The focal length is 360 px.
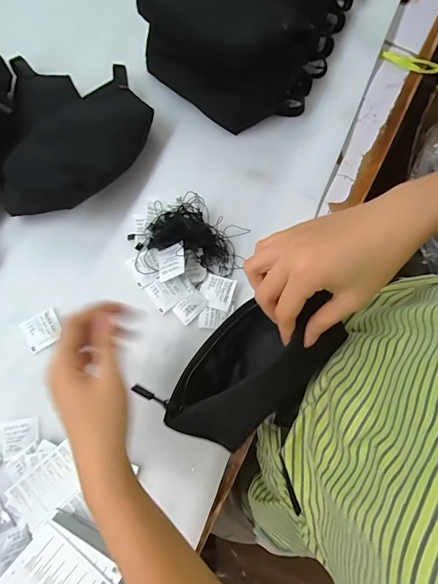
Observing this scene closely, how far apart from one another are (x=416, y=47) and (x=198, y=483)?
28.38 inches

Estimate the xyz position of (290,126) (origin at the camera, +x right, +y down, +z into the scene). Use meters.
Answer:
(0.097, -0.224, 0.490)

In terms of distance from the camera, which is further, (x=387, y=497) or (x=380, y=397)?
(x=380, y=397)

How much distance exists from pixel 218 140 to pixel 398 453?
1.330ft

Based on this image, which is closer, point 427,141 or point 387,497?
point 387,497

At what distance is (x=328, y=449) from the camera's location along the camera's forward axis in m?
0.285

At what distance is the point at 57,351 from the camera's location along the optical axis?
281 millimetres

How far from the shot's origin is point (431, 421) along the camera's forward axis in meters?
0.223

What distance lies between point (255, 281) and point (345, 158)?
289 millimetres

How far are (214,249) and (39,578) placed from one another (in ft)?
1.280

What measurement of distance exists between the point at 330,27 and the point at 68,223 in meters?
0.450

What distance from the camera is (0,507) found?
39.8cm

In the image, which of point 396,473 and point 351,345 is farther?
point 351,345

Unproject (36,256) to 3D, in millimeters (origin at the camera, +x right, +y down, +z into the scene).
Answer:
(-229, -45, 455)

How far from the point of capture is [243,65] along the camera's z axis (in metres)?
0.421

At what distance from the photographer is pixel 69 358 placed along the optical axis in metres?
0.283

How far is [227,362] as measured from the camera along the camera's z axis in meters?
0.357

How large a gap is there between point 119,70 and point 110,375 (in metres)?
0.410

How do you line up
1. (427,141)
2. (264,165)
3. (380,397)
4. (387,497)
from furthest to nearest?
1. (427,141)
2. (264,165)
3. (380,397)
4. (387,497)

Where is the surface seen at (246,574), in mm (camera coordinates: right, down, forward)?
(49, 501, 643)

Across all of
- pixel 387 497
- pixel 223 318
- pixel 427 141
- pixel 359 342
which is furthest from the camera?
pixel 427 141

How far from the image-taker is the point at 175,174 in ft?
1.526

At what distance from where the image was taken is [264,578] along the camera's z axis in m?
0.642
